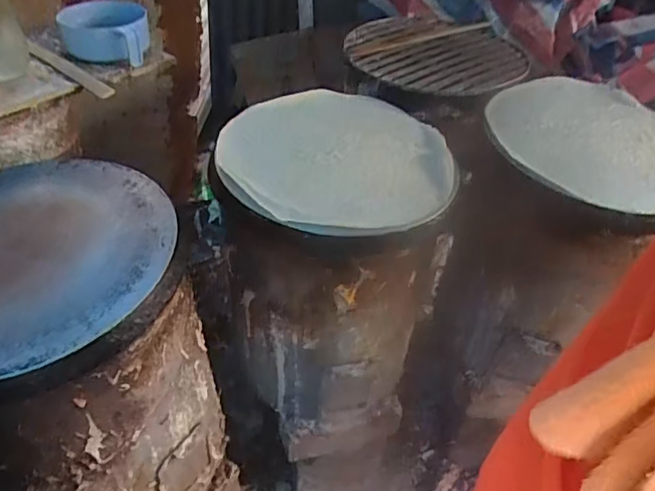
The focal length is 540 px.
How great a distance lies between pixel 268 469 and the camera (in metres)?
1.307

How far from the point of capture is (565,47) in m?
1.567

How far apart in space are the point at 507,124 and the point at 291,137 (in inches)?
14.13

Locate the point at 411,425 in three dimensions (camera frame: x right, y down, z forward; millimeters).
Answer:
(223, 477, 1431)

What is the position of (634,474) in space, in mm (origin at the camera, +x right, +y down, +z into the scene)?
(124, 93, 217)

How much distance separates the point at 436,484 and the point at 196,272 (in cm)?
77.5

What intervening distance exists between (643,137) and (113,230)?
829 millimetres

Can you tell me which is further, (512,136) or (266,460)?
(266,460)

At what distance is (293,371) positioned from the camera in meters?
0.962

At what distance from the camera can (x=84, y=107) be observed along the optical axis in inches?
52.62

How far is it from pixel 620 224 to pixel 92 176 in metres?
0.767

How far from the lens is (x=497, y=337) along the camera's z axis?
1.024 m

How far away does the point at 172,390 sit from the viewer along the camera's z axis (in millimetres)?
775

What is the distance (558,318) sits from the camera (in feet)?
3.147

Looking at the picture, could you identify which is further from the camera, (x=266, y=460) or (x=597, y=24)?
(x=597, y=24)

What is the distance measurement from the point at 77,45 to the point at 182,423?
2.180ft

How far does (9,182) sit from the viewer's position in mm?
760

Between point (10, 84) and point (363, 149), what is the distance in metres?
0.547

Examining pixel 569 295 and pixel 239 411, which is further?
pixel 239 411

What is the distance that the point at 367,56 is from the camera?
106.6cm

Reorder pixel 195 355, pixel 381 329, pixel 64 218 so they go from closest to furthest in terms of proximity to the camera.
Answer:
1. pixel 64 218
2. pixel 195 355
3. pixel 381 329

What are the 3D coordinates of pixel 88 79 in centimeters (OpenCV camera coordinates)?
(-38.8, -26.9, 88.2)

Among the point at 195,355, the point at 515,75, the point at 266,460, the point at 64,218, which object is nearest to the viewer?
the point at 64,218
